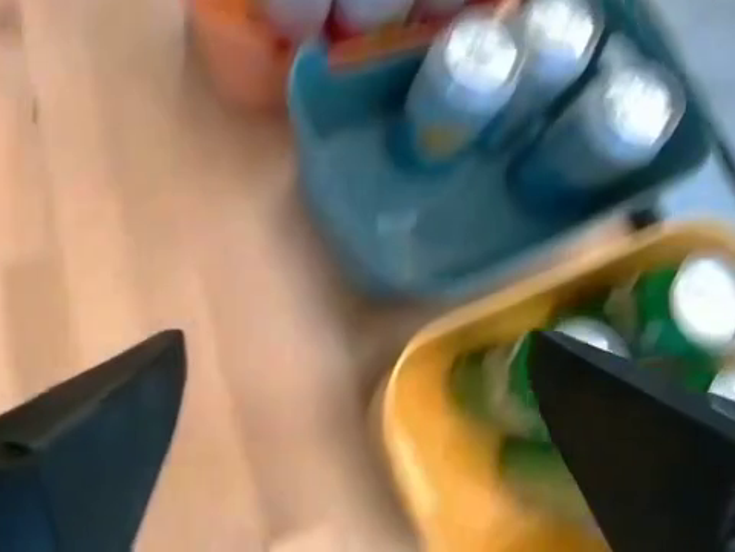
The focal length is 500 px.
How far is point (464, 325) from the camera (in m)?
0.294
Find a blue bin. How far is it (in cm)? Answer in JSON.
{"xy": [432, 236], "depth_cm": 42.5}
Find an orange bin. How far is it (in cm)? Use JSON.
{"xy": [466, 514], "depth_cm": 35.9}
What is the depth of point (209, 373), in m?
0.375
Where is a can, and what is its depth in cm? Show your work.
Position in the image: (463, 86)
Opposite edges: (423, 61), (491, 118)
Apparent span = √((491 − 423)² + (118 − 61)²) = 89 px
Actual span ≈ 6.3 cm
Distance from the camera = focal length × actual span ÷ apparent span = 500 × 6.3 ÷ 89 = 35.4 cm
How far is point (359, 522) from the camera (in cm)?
36.2
